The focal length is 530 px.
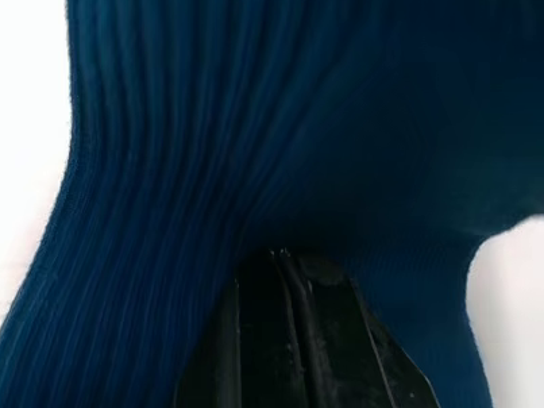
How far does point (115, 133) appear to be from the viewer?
7.7cm

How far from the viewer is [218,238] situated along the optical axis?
83 mm

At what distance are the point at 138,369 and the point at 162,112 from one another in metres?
0.036

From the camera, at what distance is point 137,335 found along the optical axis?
0.247ft

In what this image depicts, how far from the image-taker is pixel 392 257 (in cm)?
10.0

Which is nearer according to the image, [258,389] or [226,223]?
[258,389]

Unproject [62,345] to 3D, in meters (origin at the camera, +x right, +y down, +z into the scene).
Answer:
(-0.029, 0.020, 0.071)

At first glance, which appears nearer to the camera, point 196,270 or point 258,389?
point 258,389

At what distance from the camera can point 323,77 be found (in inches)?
2.63

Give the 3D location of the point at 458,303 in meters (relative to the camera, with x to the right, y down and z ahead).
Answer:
(0.036, 0.019, 0.105)

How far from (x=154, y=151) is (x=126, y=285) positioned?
0.020 m

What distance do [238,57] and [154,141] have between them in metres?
0.019

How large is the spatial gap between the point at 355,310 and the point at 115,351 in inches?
1.33

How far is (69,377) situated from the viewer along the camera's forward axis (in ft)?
0.229

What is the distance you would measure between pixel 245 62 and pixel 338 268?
0.031 metres

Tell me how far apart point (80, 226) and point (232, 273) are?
0.024 metres

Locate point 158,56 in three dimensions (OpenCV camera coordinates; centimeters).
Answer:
(-1.5, -2.0, 7.0)

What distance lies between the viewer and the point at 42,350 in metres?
0.070

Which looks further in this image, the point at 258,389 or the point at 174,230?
the point at 174,230

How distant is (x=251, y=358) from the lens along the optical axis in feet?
0.201

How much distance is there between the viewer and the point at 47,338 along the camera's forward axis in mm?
71
